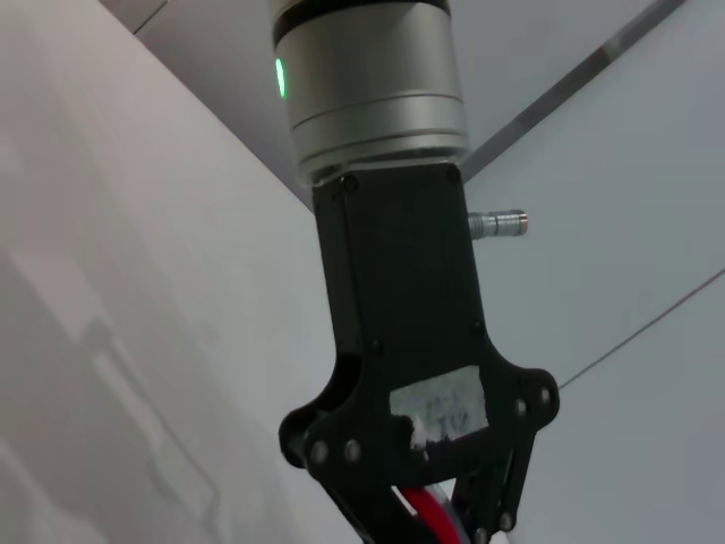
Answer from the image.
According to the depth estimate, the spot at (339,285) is 17.1 cm from the camera.
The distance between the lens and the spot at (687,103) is 78.5 cm.
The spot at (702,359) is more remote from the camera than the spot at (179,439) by 34.6 cm.
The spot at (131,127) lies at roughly 47.3 cm from the camera.
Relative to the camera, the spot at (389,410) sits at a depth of 16.2 cm.
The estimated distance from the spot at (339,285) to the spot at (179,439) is 15.7 cm.
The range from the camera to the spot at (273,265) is 51.9 cm.
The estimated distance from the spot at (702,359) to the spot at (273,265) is 40.7 cm.
